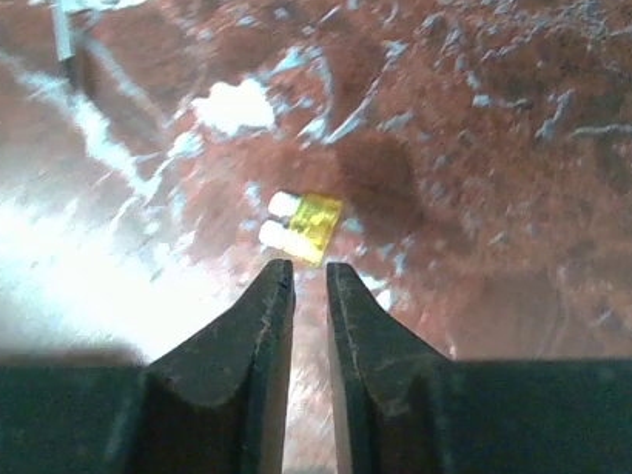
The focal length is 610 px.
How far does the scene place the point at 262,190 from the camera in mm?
169

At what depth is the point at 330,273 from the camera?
0.126 metres

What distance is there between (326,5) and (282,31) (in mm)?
13

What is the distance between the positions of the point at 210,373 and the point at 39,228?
0.118m

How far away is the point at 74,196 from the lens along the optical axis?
0.559ft

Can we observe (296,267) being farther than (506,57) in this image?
Yes

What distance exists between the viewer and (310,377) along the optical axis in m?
0.190

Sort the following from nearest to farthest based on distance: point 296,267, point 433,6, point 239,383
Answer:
1. point 239,383
2. point 433,6
3. point 296,267

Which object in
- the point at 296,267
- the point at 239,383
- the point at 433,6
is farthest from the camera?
the point at 296,267

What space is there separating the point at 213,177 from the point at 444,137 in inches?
2.54

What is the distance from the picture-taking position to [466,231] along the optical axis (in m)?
0.173

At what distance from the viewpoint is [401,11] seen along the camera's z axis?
15.2cm

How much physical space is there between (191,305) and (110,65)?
72mm

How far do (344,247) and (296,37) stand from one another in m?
0.060

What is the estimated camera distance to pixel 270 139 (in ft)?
0.538

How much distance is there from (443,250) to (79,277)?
107 mm

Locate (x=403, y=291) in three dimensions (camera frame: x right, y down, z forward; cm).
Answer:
(2.6, 1.6, 18.0)

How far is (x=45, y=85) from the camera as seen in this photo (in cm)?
15.9

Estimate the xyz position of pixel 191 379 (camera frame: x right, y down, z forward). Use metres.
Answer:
(-0.015, 0.017, 0.076)

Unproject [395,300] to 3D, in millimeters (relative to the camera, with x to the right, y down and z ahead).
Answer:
(23, 19, 181)

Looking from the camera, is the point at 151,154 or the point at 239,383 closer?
the point at 239,383

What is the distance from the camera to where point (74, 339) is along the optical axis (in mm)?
186
